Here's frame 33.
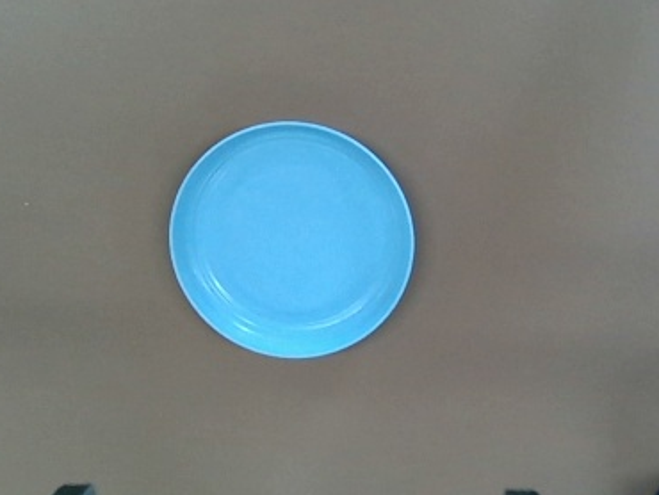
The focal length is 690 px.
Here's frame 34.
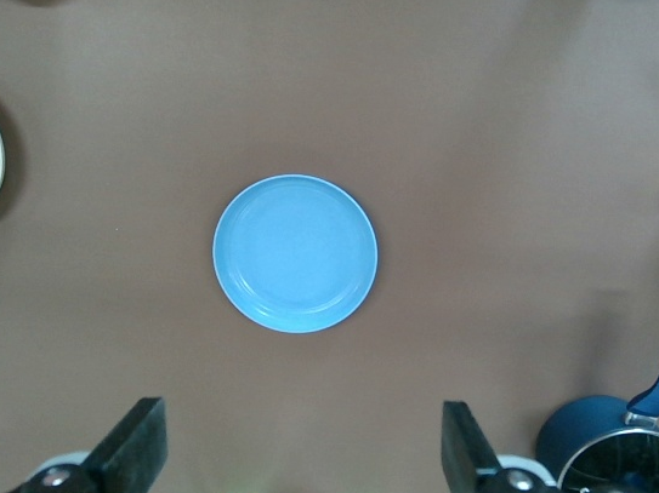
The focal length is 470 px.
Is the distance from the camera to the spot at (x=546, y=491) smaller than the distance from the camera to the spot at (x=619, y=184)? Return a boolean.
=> true
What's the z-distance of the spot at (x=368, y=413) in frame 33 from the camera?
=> 0.620 meters
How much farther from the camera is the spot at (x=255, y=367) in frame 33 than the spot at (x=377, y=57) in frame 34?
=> 0.084 meters
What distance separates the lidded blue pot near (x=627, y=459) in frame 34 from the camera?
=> 0.572 meters
